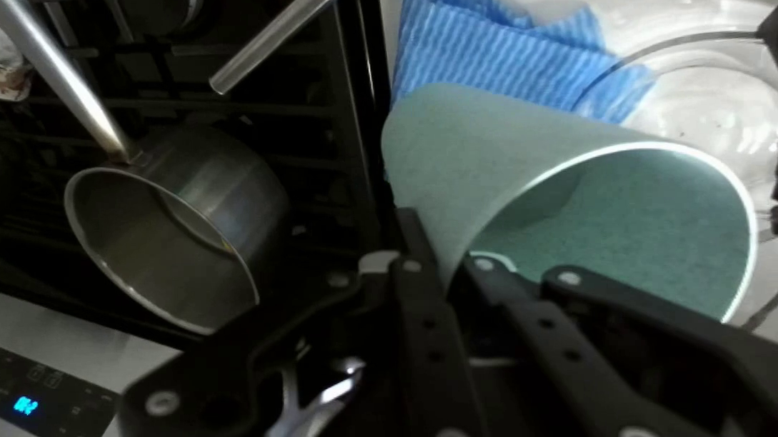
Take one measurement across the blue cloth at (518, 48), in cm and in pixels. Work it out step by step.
Physical size ~ 13.6 cm
Edges: (399, 37), (616, 57)
Size in the image = sqrt((616 - 399)**2 + (57 - 37)**2) = 218 px
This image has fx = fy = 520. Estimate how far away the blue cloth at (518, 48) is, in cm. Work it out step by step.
Distance = focal length * physical size / size in the image = 520 * 13.6 / 218 = 32.4 cm
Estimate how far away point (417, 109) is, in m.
0.208
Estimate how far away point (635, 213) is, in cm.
17.8
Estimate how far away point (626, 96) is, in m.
0.329
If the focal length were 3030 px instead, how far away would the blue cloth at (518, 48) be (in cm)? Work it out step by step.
Distance = focal length * physical size / size in the image = 3030 * 13.6 / 218 = 189.0 cm
